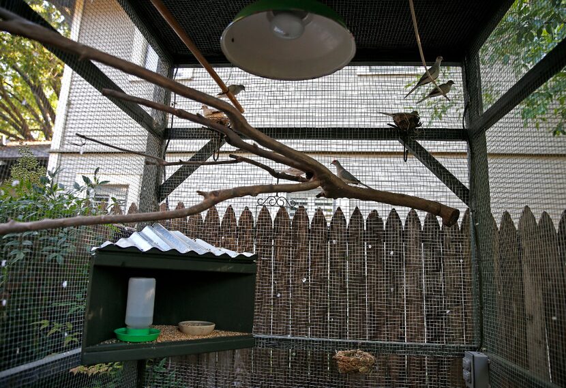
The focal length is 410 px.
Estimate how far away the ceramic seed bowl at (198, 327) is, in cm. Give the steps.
Opposite edges: (177, 326), (215, 328)
Physical size: about 18.0 cm
Size in pixels = sqrt((215 - 177)^2 + (328 - 326)^2) = 38 px
Depth = focal length * physical size / size in pixels = 410 * 18.0 / 38 = 194.2 cm
